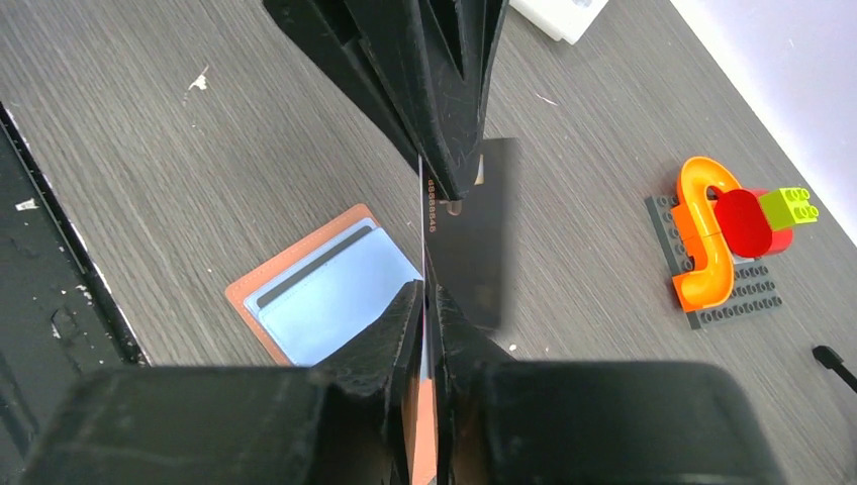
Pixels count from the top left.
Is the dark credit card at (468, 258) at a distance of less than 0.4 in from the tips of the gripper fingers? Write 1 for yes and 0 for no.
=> 0
